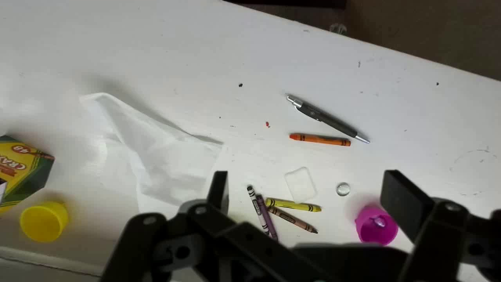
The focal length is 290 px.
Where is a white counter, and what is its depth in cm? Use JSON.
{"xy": [391, 98], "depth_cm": 42.4}
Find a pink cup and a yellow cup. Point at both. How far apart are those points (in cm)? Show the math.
Pink cup: at (375, 227), depth ~ 47.2 cm
Yellow cup: at (43, 222), depth ~ 46.5 cm
Gap across the image ~ 54.1 cm
Depth gap = 47.2 - 46.5 = 0.7 cm
Total distance = sqrt(gap across the image**2 + depth gap**2) = sqrt(54.1**2 + 0.7**2) = 54.1 cm
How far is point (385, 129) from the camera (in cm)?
43.9
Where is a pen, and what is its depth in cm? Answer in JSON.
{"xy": [328, 119], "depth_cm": 42.7}
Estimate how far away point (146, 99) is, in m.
0.421
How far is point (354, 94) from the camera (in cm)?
42.1
